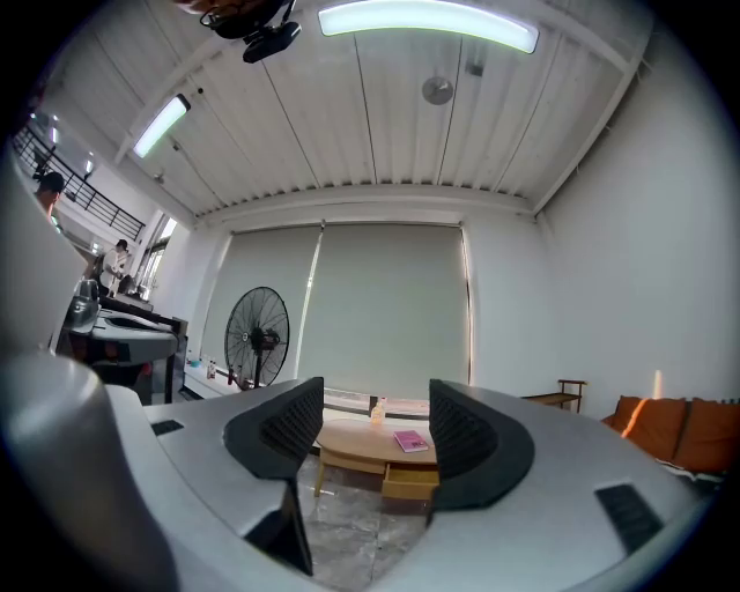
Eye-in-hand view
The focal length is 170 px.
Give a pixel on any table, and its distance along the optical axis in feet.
<361, 445>, 2.9 feet
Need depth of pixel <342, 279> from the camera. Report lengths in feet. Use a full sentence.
Seen from the camera, pixel <342, 279> lies at a depth of 6.3 feet.
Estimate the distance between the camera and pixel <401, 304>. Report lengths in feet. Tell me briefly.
By my estimate, pixel <401, 304> is 5.8 feet from the camera.
